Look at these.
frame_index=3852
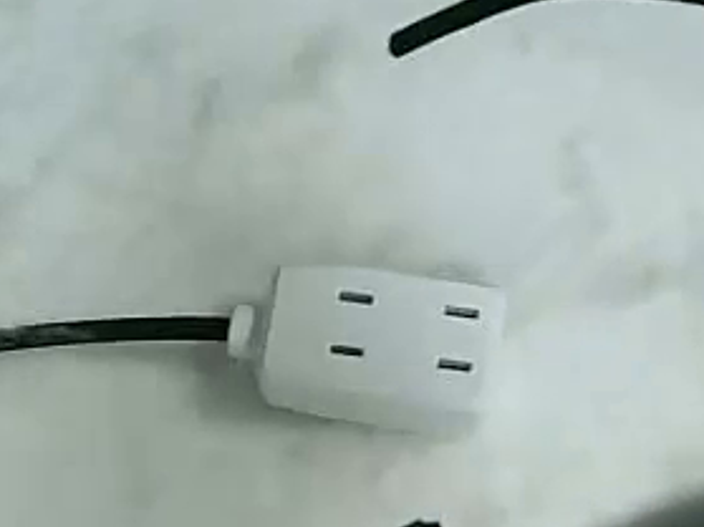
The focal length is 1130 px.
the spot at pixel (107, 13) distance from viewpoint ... 11.8 in.
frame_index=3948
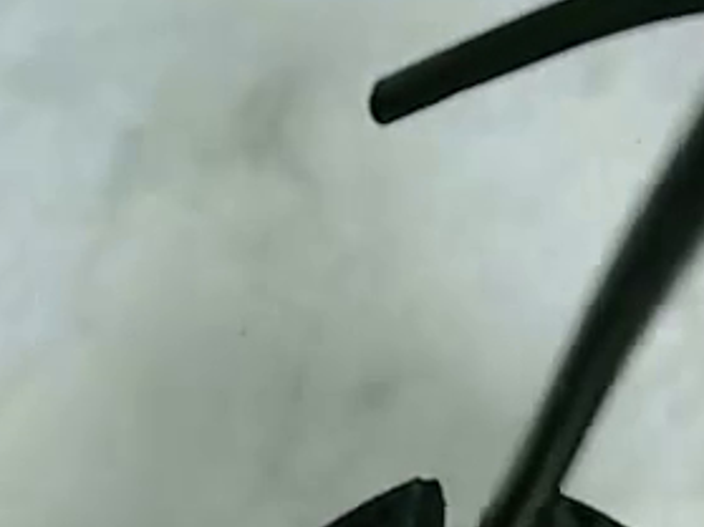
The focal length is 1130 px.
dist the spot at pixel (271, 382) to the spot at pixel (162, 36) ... 2.3 in.
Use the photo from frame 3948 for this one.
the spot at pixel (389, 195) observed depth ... 6.7 in.
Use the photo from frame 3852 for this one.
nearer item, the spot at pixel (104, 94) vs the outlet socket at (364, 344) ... The outlet socket at (364, 344).
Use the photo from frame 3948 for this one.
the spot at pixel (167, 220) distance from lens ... 6.8 in.
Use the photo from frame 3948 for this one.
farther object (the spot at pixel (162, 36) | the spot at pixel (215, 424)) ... The spot at pixel (162, 36).
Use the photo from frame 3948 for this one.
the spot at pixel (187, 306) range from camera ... 6.6 in.
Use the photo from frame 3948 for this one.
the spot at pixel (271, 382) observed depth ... 6.3 in.
